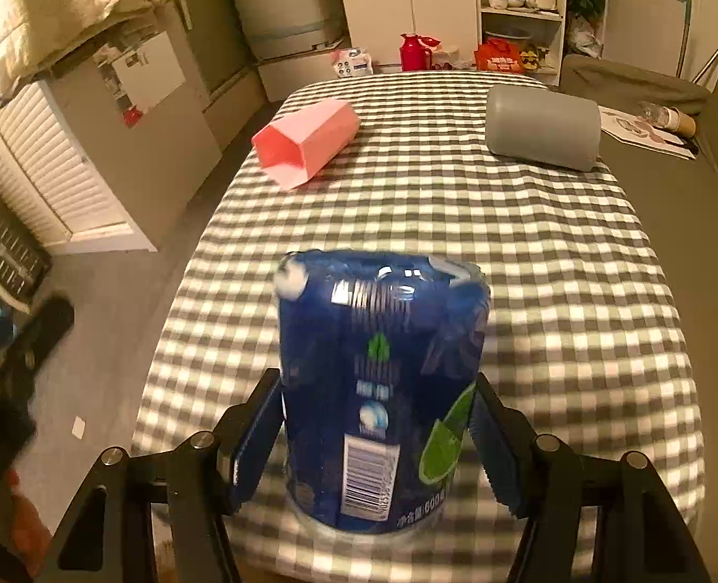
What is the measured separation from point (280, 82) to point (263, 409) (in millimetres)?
2051

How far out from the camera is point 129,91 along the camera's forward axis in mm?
821

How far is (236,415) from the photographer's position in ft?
0.281

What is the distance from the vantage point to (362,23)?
135.0 cm

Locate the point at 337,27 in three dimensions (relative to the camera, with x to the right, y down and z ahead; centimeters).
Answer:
(-14.6, -148.2, 142.0)

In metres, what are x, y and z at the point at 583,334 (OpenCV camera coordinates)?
(0.139, 0.027, 0.170)

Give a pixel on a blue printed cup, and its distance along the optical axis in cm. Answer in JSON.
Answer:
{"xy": [378, 386], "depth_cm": 8.5}

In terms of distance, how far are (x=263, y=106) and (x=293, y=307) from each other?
206.4 centimetres

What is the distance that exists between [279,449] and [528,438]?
14.2 centimetres

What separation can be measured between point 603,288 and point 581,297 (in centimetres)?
2.3

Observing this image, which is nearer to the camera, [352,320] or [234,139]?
[352,320]

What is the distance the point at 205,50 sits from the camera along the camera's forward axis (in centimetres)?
118.6

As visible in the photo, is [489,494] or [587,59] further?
[587,59]

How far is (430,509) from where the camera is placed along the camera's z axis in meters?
0.101

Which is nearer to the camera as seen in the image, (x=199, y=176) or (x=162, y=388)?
(x=162, y=388)

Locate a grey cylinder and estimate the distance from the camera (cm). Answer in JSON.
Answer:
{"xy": [542, 133], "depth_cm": 22.7}

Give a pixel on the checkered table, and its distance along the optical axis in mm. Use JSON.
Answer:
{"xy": [564, 277], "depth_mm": 193}

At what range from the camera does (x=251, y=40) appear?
1.417 m

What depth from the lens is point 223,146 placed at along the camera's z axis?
1.481m

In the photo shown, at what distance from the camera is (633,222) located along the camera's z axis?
0.206 m
